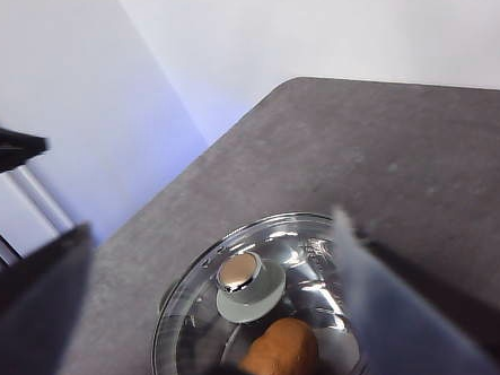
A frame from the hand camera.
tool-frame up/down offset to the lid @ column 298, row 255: down 10 inches
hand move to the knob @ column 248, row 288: right 1 inch, then down 8 inches, then forward 10 inches
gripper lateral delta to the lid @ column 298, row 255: right 4 inches
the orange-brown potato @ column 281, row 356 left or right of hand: right
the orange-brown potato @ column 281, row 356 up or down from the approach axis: down
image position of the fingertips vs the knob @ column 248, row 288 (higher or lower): higher
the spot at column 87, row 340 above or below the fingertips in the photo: below
